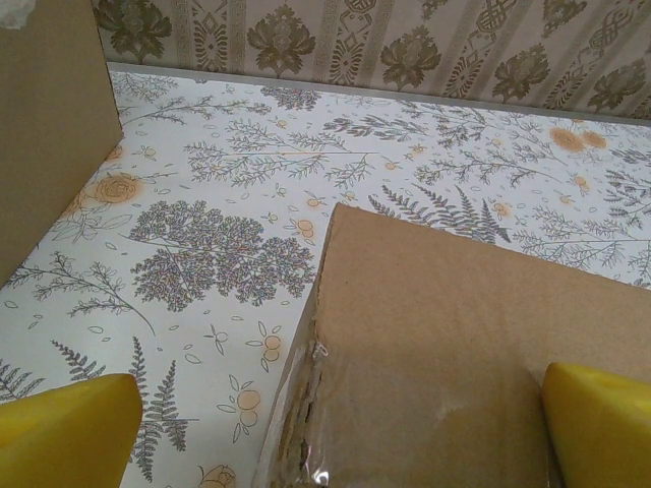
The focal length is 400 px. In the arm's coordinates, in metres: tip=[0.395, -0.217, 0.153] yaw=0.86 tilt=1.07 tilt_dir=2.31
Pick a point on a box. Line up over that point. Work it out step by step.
Box: pixel (414, 370)
Going straight down, the gripper lands at: (336, 389)
Error right in the picture ≈ 0.018 m
Error up in the picture ≈ 0.004 m
Picture right, in the arm's axes = (cos(yaw), sin(yaw)) = (cos(0.86), sin(0.86)) = (0.652, 0.758)
Picture up, in the arm's axes = (-sin(yaw), cos(yaw)) = (-0.758, 0.652)
Move = error right * picture right + error up * picture up = 0.018 * (0.652, 0.758) + 0.004 * (-0.758, 0.652) = (0.009, 0.016) m
Target = tip + move = (0.395, -0.217) + (0.009, 0.016) = (0.404, -0.201) m
Length of the move = sqrt(0.009^2 + 0.016^2) = 0.018 m
Lined up to begin with (within 0.02 m)? 0.018 < 0.02, so yes
